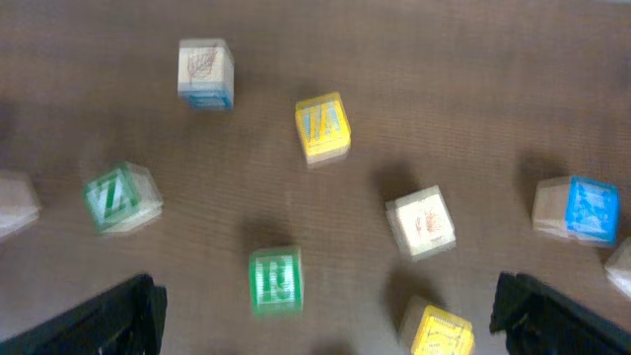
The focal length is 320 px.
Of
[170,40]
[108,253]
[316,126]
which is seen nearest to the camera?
[316,126]

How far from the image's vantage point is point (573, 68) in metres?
0.243

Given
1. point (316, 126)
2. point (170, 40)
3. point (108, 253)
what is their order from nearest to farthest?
point (316, 126) → point (108, 253) → point (170, 40)

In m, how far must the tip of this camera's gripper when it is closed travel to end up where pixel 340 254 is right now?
0.133

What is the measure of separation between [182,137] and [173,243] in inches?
3.02

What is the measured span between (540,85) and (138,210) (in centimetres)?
30.2

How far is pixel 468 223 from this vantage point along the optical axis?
0.745 feet

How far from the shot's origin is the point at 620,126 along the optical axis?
23.7 centimetres

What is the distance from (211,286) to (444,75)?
0.755 feet

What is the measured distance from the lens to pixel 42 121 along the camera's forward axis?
0.238 meters

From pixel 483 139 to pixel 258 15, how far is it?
0.196 meters

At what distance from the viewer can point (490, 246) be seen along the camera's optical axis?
22.5 cm

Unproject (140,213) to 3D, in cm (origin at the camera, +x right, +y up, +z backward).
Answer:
(-11.4, -2.5, -21.1)

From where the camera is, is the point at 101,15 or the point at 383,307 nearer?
the point at 383,307

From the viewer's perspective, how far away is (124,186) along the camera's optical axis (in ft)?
0.653

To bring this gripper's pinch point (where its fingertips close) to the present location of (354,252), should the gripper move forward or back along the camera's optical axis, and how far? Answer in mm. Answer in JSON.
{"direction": "forward", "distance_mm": 130}

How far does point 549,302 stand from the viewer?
2.79 inches

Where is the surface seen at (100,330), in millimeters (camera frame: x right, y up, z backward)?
(-45, -33, -67)

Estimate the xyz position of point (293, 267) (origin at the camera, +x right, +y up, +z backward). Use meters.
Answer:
(-0.012, -0.055, -0.193)

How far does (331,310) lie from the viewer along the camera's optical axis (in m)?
0.219

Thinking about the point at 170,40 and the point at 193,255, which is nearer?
the point at 193,255

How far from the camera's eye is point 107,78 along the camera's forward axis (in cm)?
24.2

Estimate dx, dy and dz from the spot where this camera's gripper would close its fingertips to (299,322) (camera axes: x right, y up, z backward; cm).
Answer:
(-0.9, -6.5, -12.4)

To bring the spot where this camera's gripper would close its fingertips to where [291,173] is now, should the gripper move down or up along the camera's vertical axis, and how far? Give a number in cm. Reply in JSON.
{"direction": "up", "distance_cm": 3.7}

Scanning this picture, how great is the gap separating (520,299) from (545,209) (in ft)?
0.577

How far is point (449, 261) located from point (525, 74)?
0.506 ft
